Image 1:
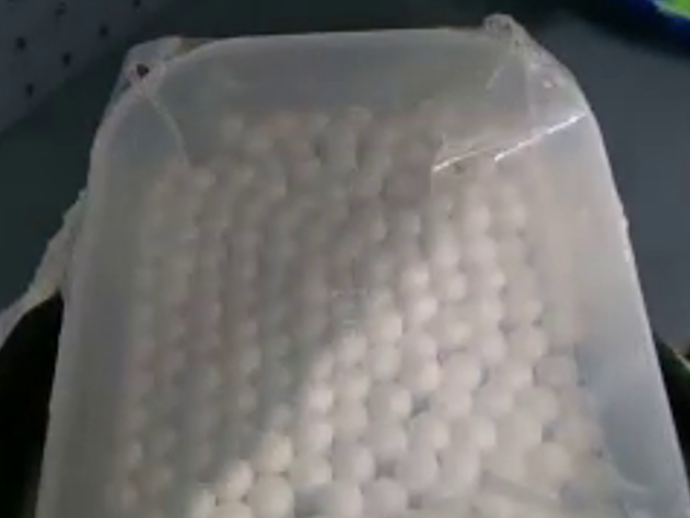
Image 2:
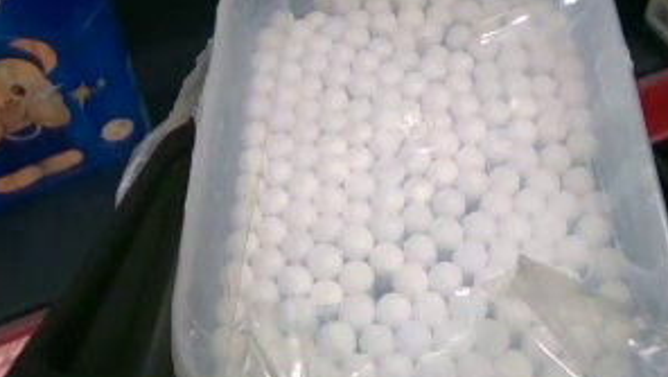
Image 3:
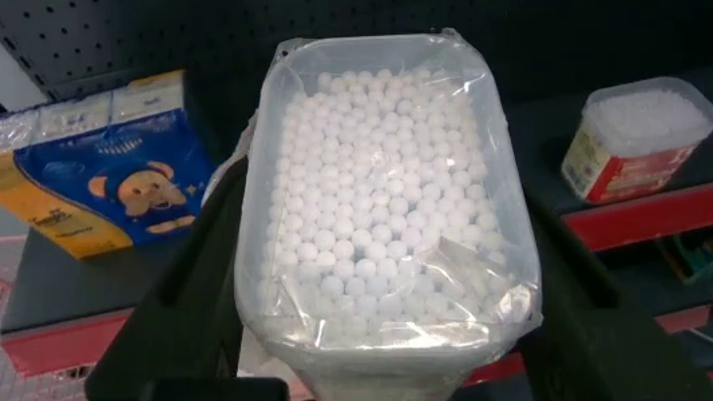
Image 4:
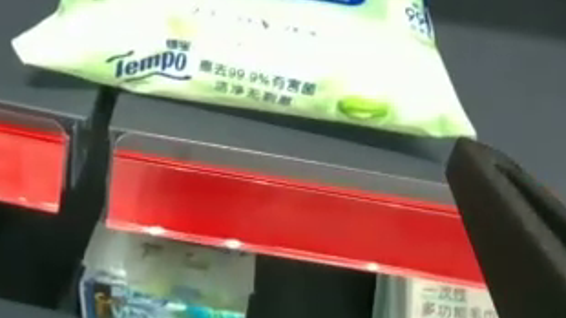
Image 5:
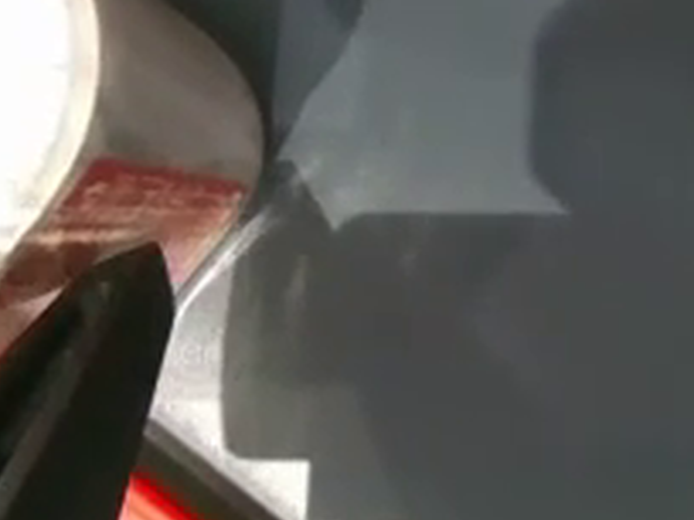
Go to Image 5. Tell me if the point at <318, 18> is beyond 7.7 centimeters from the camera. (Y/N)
Y.
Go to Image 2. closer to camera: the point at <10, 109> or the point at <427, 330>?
The point at <427, 330>.
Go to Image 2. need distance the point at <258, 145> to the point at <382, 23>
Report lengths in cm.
3.0 centimeters.
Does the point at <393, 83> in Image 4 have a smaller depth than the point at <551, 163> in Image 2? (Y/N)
N.
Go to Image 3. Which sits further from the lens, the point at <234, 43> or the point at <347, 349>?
The point at <234, 43>.
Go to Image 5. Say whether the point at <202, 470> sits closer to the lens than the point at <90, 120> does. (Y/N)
N.
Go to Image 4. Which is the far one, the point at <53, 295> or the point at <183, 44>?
The point at <53, 295>.
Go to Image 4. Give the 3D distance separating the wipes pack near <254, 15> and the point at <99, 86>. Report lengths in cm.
8.3 centimeters.
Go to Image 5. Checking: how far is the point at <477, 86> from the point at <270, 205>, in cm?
3.5 centimeters.
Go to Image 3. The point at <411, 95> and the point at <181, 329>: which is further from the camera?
The point at <411, 95>.
